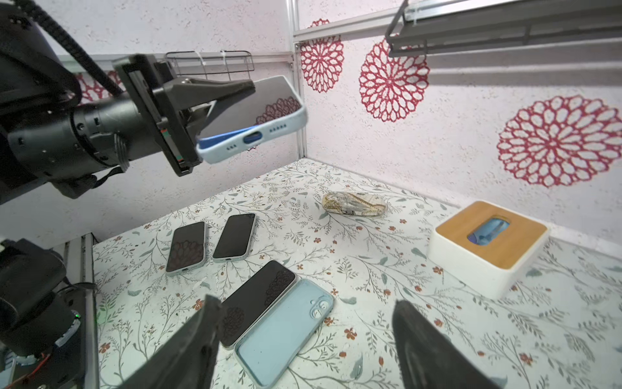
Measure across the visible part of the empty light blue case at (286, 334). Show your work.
Real size ≈ 7.6 cm
Edge pixels: (262, 316), (302, 347)
Size in pixels = √((302 - 262)² + (347 - 316)²) = 51 px
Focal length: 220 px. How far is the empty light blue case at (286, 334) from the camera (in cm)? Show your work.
Depth = focal length · real size / size in pixels = 220 · 7.6 / 51 = 32.8 cm
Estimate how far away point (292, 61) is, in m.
0.815
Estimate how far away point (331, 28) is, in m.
0.666
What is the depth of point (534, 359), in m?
0.271
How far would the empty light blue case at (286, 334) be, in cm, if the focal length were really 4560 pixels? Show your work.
Depth = focal length · real size / size in pixels = 4560 · 7.6 / 51 = 679.5 cm
